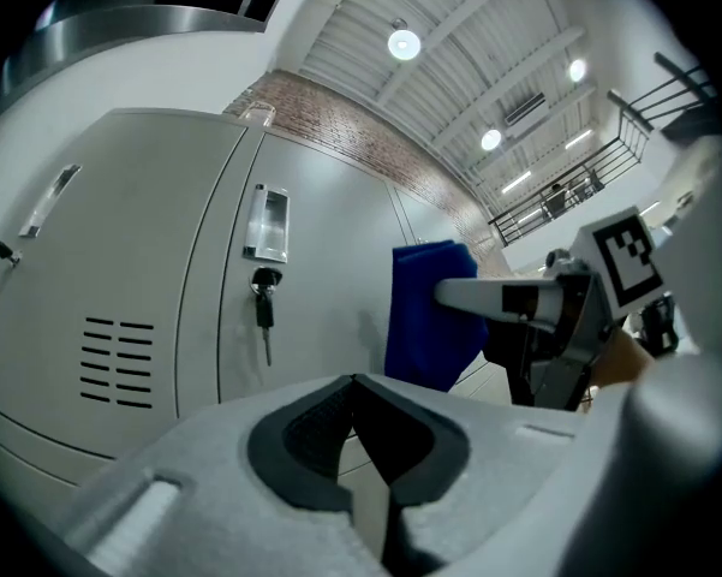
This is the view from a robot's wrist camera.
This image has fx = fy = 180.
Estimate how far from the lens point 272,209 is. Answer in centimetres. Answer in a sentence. The distance between the lens and point 272,209 is 18.1 centimetres.
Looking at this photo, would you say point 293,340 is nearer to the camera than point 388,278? yes
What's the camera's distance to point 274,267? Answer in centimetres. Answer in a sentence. The camera is separated from point 274,267 by 15.9 centimetres.
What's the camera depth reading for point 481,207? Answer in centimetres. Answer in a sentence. Point 481,207 sits 432.0 centimetres from the camera.
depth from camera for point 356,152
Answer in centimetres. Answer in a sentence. Seen from the camera, point 356,152 lies at a depth of 134.0 centimetres.
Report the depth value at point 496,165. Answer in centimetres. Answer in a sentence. The camera sees point 496,165 at a depth of 379.0 centimetres.
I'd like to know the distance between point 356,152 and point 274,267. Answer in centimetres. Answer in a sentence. The straight-line distance between point 356,152 and point 274,267 is 164.6 centimetres.
